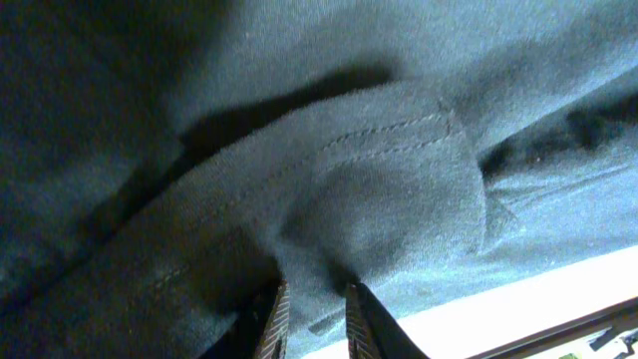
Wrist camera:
How much does the wrist need to advance for the fingertips to be even with the black cloth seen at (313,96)? 2.7 cm
Q: in the end effector's frame, how should the end effector translate to align with the black cloth? 0.1 cm to the left / 5.2 cm up
